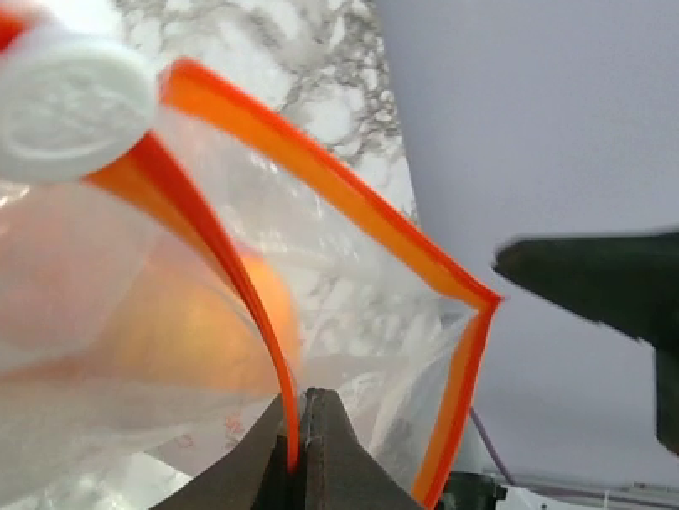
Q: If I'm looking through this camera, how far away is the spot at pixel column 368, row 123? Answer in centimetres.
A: 68.4 centimeters
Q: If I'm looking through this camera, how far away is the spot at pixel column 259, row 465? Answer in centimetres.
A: 9.4 centimeters
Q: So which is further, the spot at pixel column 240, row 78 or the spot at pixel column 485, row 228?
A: The spot at pixel column 485, row 228
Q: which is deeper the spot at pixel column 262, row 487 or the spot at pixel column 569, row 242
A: The spot at pixel column 569, row 242
